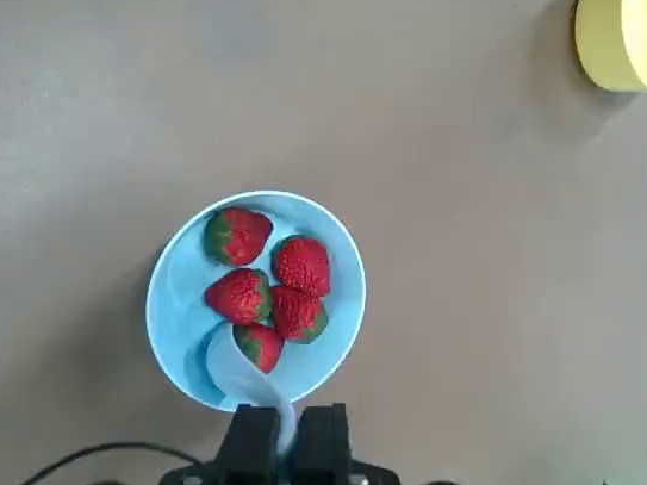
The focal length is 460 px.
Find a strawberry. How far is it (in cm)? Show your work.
Location: (236, 232)
Endpoints: (209, 222), (263, 248)
Size in pixels = √((263 - 209)² + (248 - 222)²) = 60 px
True size ≈ 3.1 cm
Distance from the camera = focal length · true size / size in pixels = 460 · 3.1 / 60 = 23.8 cm
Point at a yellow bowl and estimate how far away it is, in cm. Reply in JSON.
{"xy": [633, 63], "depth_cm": 33.7}
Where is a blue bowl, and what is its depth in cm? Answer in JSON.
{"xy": [182, 324], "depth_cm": 25.5}
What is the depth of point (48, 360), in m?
0.24
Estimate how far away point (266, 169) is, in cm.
27.7
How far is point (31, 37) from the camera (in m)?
0.22
